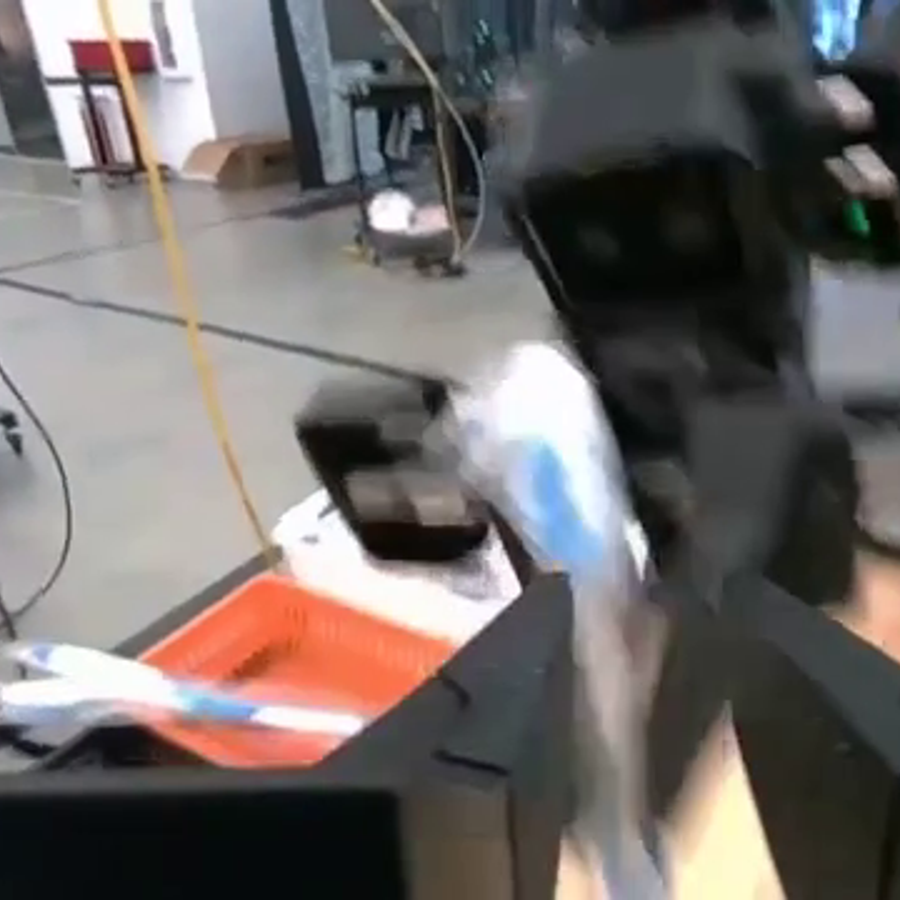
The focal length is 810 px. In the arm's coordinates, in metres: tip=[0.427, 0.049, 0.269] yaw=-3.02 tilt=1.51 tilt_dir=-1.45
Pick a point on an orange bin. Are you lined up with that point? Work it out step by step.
Orange bin: pixel (281, 646)
Spot straight below the gripper: (629, 793)
Gap right in the image ~ -0.176 m
Gap up in the image ~ 0.303 m
Image right, in the arm's axes = (cos(yaw), sin(yaw)) = (cos(-3.02), sin(-3.02)) = (-0.993, -0.121)
Image up, in the arm's axes = (-sin(yaw), cos(yaw)) = (0.121, -0.993)
Move = gap right * image right + gap up * image up = -0.176 * (-0.993, -0.121) + 0.303 * (0.121, -0.993) = (0.211, -0.280) m
New position = tip + move = (0.427, 0.049) + (0.211, -0.280) = (0.638, -0.231) m
Length of the move = sqrt(0.211**2 + (-0.280)**2) = 0.351 m
Lined up (within 0.02 m)? 0.351 >= 0.02, so no
